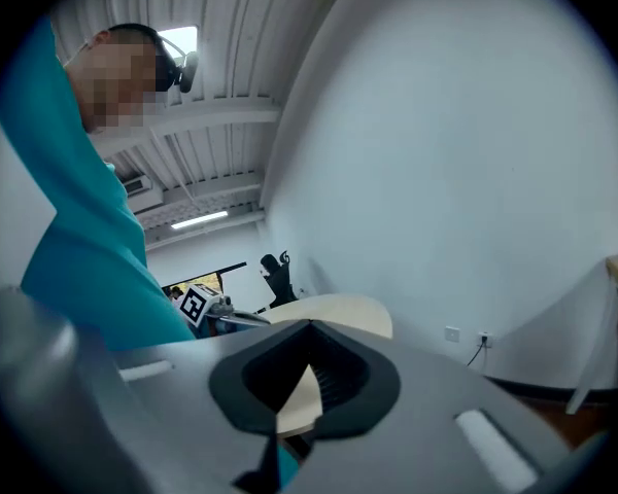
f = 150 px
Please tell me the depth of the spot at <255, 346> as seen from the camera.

Roughly 0.067 meters.

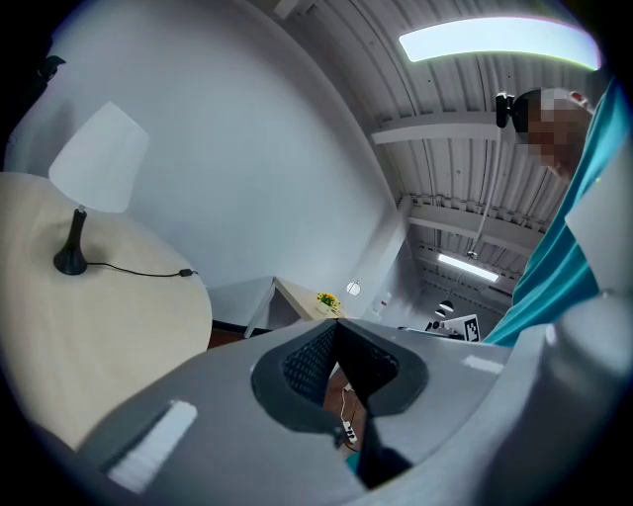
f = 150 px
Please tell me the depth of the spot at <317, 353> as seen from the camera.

Roughly 0.080 meters.

